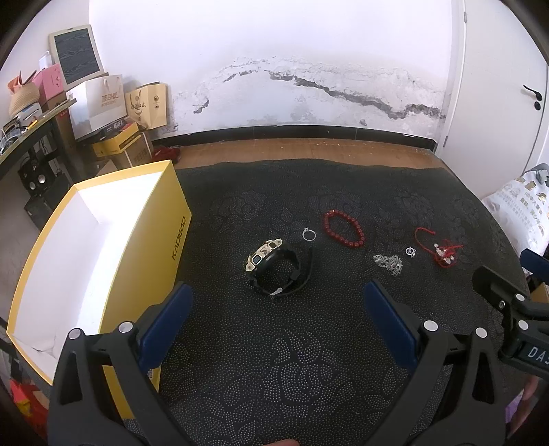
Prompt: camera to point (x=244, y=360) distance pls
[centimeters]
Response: 18 centimeters

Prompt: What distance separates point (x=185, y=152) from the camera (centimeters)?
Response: 146 centimeters

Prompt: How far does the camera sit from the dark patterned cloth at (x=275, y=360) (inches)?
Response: 7 inches

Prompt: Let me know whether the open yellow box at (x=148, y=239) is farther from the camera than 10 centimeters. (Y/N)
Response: Y

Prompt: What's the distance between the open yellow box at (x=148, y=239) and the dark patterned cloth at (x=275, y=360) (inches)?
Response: 7 inches

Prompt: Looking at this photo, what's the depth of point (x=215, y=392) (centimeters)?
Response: 15 centimeters

